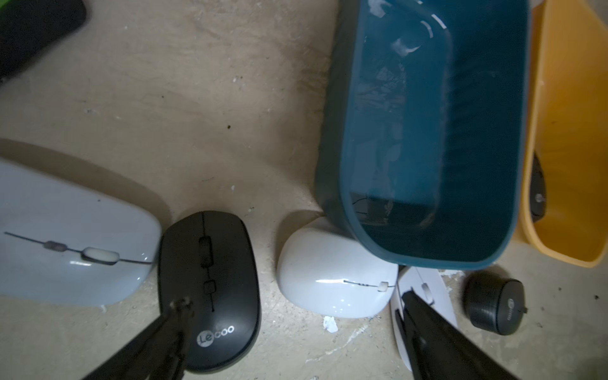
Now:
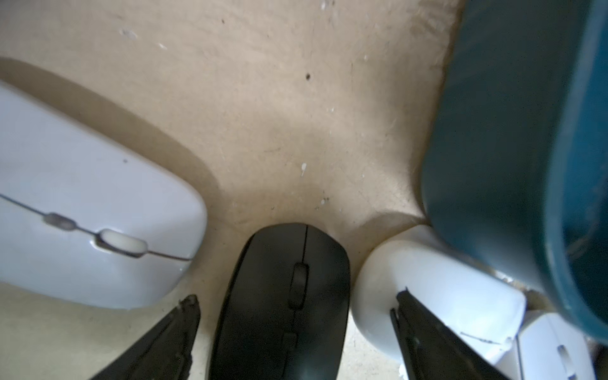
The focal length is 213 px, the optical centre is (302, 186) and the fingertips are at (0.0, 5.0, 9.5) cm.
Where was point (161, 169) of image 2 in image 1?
[122, 201]
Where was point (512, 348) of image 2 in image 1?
[394, 290]
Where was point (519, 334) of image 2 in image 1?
[398, 281]
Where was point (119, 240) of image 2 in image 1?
[98, 254]
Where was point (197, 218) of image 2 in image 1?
[153, 232]
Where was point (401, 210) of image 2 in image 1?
[307, 208]
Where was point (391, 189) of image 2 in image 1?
[298, 195]
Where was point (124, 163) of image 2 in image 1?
[96, 202]
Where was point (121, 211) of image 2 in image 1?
[99, 234]
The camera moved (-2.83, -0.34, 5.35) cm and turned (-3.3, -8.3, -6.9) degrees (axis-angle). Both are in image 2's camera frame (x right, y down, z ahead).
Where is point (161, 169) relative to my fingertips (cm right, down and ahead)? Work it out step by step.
Same point in image 1: (122, 201)
Lens distortion: small
Without the rotation = (122, 201) rotated by (3.3, 8.3, 6.9) degrees = (170, 170)
Parallax in x = 170 - 161 = 9 px, too small to triangulate
Depth by eye ≈ 8.4 cm
Right of the camera = (x - centre x) × depth / focal length = (161 - 302) × 8.4 / 213 = -5.6 cm
Down from the camera = (y - centre y) × depth / focal length = (169 - 186) × 8.4 / 213 = -0.7 cm
From the fingertips = (right, down, depth) - fingertips = (-5.6, -0.7, 8.4) - (0.0, 5.0, 9.5) = (-5.6, -5.7, -1.1) cm
If I closed now, would that point be between the fingertips? no
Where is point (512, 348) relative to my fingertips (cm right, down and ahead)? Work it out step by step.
Same point in image 1: (394, 290)
Lens distortion: small
Without the rotation = (394, 290) rotated by (3.3, 8.3, 6.9) degrees = (416, 295)
Parallax in x = 416 - 512 = -96 px
Pixels from centre = 416 - 302 = 114 px
Depth = (focal length × move right - pixels from centre × move ahead) / parallax = (213 × (-2.83) - 114 × 5.35) / (-96) = (-602.79 - 609.9) / (-96) = -1212.69 / (-96) = 12.6 cm
Right of the camera ≈ 12.5 cm
Down from the camera ≈ 9.0 cm
From the fingertips = (right, down, depth) - fingertips = (12.5, 9.0, 12.6) - (0.0, 5.0, 9.5) = (12.5, 4.0, 3.1) cm
If I closed now, would that point be between the fingertips? no
